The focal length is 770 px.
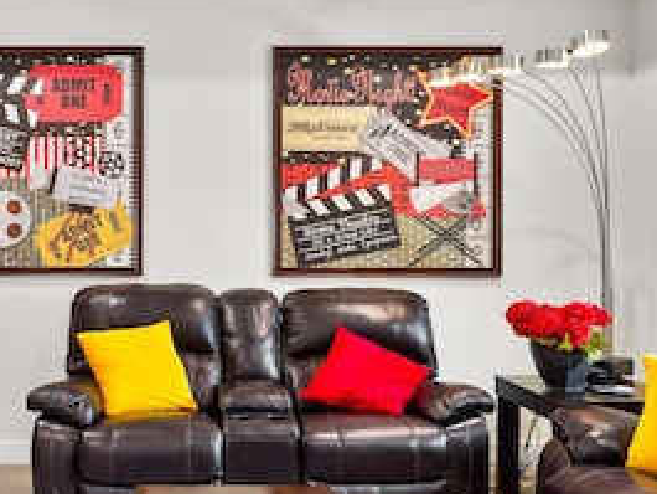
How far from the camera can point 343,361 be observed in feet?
12.0

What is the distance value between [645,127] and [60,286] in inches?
131

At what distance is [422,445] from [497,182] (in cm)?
180

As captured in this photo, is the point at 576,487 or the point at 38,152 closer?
the point at 576,487

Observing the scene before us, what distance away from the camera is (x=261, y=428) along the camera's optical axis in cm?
322

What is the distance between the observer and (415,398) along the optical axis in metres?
3.61

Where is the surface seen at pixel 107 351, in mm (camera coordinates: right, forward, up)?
(-1028, 3432, -482)

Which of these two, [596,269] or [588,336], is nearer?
[588,336]

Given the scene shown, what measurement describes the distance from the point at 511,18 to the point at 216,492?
10.6 ft

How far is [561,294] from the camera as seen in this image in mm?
4619

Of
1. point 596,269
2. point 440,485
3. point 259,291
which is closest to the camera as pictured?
point 440,485

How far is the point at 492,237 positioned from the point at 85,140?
2339 millimetres

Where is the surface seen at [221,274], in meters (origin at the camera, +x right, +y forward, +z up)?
(-0.62, 4.29, -0.15)

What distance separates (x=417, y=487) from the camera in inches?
129

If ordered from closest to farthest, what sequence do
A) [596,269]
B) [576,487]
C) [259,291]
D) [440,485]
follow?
[576,487], [440,485], [259,291], [596,269]

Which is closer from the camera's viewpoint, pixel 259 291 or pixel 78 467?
pixel 78 467

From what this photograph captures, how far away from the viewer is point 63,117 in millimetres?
4084

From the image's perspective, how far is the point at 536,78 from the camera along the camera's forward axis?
4572 mm

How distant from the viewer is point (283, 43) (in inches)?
170

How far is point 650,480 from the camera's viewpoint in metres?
2.59

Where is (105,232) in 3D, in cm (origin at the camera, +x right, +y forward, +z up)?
(-125, 414, 8)

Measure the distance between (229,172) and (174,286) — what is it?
80 centimetres

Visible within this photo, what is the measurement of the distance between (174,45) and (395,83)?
4.12 ft
